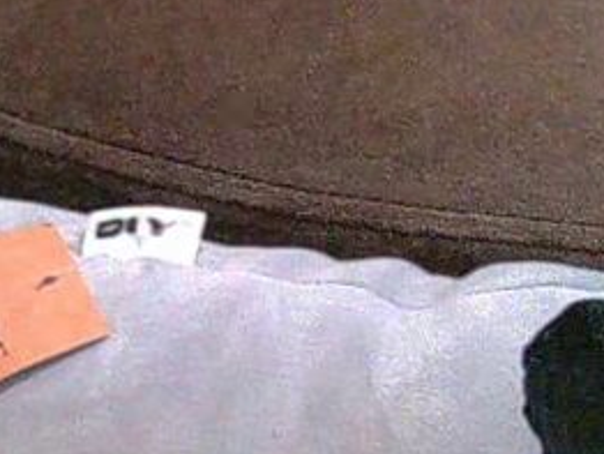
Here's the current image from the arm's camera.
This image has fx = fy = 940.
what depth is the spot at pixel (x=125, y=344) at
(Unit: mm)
204
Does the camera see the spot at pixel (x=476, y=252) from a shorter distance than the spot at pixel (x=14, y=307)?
no
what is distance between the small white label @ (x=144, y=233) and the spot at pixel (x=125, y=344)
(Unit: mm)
32
